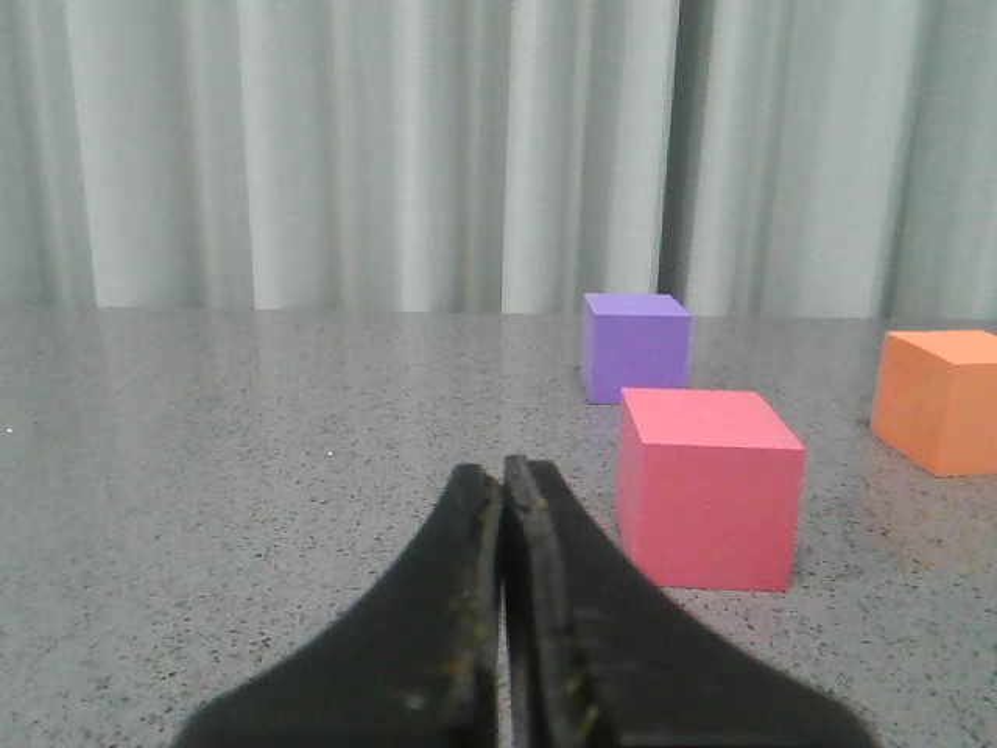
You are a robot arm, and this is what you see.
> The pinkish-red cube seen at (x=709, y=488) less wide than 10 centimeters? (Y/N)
Y
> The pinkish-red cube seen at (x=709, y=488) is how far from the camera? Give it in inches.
Around 11 inches
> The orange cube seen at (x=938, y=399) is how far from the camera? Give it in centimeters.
Around 40 centimeters
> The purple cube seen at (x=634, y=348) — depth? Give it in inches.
Around 19 inches
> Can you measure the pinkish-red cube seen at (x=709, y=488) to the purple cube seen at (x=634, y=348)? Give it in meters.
Around 0.20 meters
